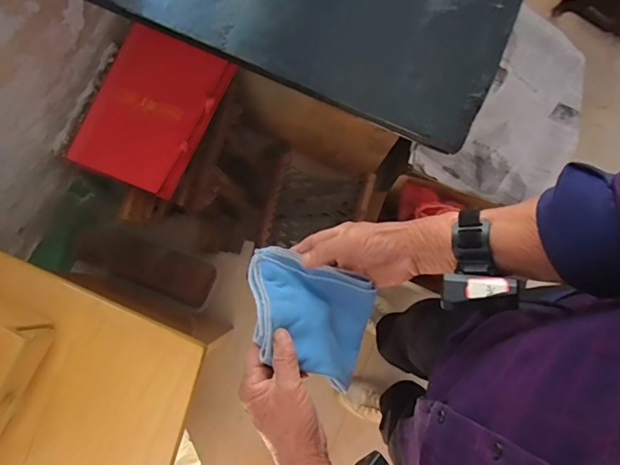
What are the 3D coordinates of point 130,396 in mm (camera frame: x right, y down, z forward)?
(-257, 236, 625)

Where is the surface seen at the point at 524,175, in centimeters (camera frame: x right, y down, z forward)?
(52.1, -13.9, 111.6)

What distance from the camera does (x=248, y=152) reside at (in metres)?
1.233

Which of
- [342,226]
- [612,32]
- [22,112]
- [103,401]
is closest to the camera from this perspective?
[342,226]

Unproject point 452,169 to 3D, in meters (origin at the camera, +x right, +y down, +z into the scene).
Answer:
(0.360, -0.160, 1.155)

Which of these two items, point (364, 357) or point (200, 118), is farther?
point (364, 357)

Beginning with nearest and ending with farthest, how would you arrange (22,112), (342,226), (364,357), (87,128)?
(342,226) < (22,112) < (87,128) < (364,357)

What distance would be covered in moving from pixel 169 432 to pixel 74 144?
2.350 ft

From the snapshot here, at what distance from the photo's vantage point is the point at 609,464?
0.230 metres

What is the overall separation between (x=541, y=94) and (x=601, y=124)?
504mm

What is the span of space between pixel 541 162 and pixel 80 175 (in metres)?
1.155

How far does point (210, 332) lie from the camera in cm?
124.0

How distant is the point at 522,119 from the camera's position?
117.6 centimetres

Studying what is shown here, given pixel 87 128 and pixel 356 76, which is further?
pixel 87 128

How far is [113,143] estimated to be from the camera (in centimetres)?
99.0

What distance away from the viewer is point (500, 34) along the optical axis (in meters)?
0.594

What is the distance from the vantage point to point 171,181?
970 mm

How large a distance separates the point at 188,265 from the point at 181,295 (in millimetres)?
89

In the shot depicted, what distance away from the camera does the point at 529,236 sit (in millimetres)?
428

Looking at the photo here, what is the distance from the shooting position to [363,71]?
577 mm

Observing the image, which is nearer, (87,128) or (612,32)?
(87,128)

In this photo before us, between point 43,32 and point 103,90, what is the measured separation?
0.188 m

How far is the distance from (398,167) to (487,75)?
69.2 centimetres
